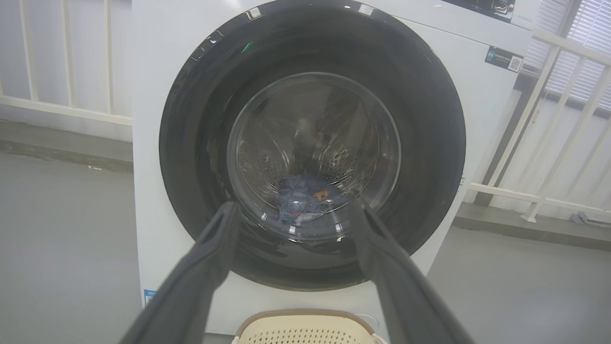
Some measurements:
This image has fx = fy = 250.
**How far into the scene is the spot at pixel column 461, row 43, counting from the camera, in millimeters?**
I'd estimate 380 mm.

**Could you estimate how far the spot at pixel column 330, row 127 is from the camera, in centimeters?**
About 44.1 cm from the camera.

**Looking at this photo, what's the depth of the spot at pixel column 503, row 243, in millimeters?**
I'd estimate 1330 mm.

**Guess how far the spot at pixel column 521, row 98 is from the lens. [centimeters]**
Approximately 127.1 cm.

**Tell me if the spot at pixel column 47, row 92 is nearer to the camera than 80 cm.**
no

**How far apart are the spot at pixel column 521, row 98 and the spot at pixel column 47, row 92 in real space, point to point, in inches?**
Roughly 90.1 in in a straight line.

